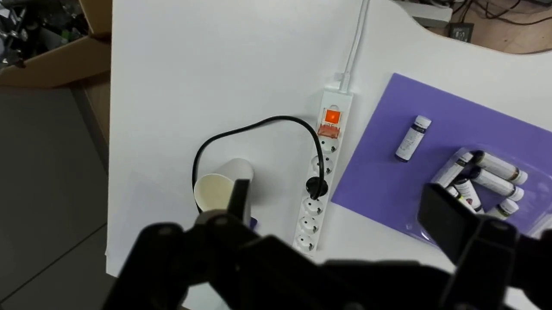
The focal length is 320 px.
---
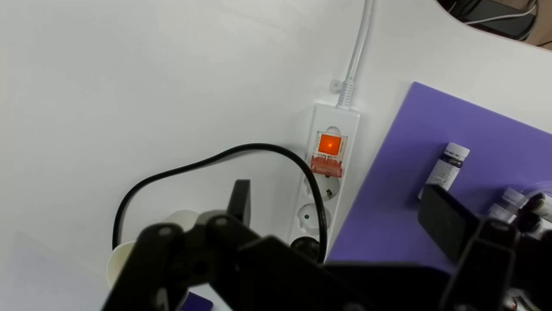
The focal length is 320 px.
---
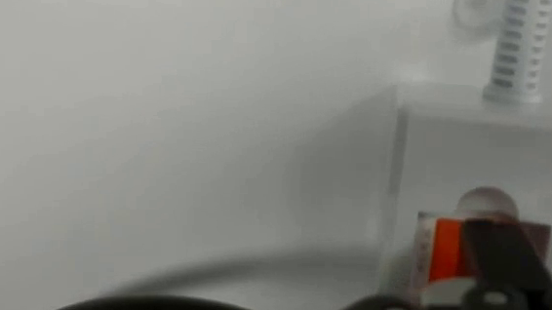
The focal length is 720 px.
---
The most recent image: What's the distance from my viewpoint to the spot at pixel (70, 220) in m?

0.229 m from the camera.

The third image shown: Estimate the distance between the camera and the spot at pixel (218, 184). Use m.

0.219 m from the camera.

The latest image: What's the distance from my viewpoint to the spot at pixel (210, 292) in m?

Its depth is about 0.229 m.

